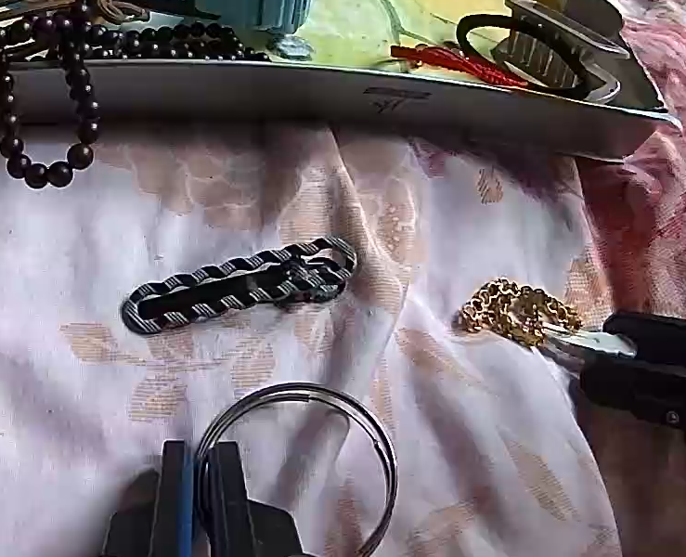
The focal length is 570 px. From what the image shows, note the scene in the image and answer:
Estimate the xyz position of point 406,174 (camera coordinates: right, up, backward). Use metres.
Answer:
(0.022, 0.034, -0.186)

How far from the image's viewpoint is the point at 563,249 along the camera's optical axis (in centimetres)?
21.8

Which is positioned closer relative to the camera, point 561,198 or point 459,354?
point 459,354

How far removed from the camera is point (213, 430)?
0.121 m

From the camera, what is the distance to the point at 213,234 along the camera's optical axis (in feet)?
0.502

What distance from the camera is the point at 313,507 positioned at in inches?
4.75

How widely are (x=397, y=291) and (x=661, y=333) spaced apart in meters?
0.104

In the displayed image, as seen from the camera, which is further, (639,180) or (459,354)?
(639,180)

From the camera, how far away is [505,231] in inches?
8.03

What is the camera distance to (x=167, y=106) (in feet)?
0.512

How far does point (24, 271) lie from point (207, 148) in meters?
0.068

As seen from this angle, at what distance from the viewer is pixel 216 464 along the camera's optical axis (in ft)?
0.351

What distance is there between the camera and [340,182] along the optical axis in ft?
0.537

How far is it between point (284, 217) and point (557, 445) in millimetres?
98

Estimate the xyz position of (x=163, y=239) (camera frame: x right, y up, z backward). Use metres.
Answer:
(-0.048, 0.011, -0.148)

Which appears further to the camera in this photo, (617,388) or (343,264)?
(617,388)

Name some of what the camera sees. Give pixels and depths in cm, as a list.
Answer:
- picture-lined tray (299, 103): 17.1 cm
- black-and-white striped clip (244, 285): 13.8 cm

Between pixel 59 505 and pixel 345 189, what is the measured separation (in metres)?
0.112
